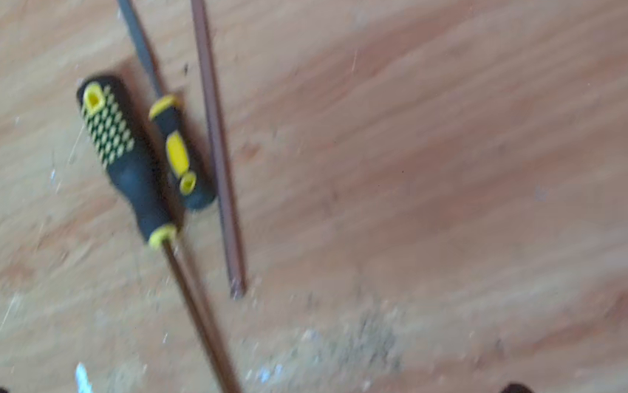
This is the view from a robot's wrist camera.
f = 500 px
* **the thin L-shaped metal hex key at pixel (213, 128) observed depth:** 25.0 cm
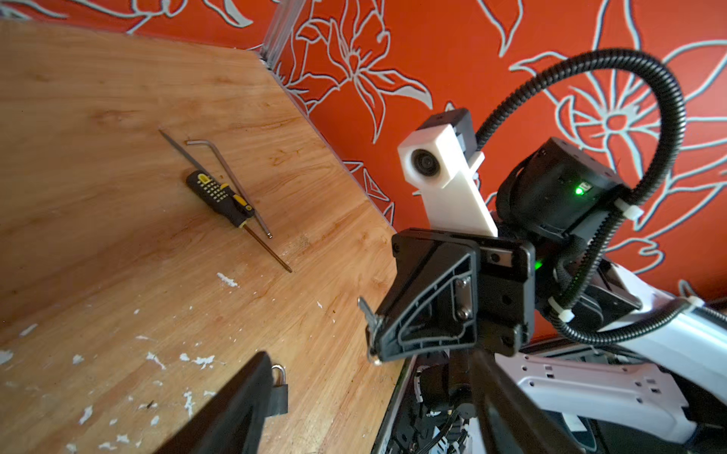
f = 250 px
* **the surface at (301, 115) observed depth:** 63.3 cm
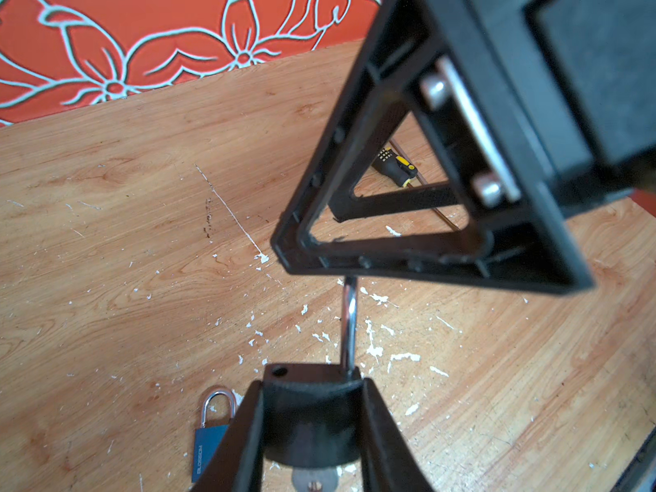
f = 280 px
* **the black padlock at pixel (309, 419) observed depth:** 8.4 cm
